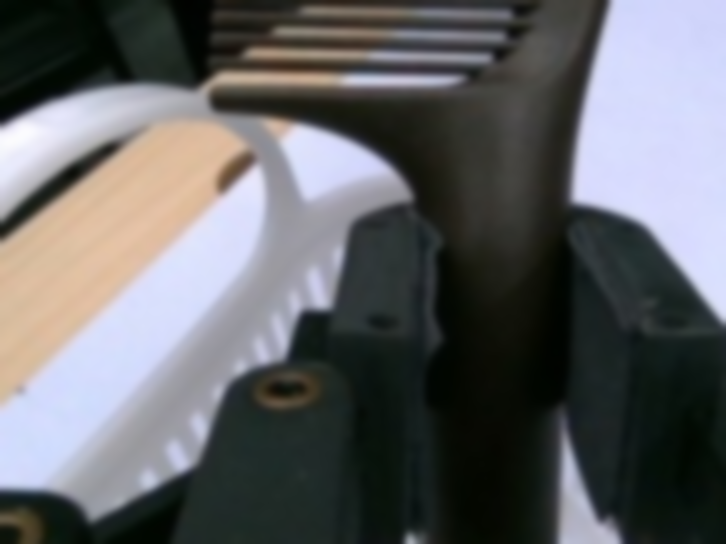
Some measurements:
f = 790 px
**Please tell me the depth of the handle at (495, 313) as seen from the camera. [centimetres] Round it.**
10

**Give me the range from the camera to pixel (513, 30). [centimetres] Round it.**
10

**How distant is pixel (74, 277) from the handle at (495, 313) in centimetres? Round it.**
26

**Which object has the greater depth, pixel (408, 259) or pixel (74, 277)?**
pixel (74, 277)

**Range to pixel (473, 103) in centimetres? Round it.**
9

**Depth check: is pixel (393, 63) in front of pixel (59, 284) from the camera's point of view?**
Yep.

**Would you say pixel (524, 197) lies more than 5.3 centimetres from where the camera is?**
Yep.

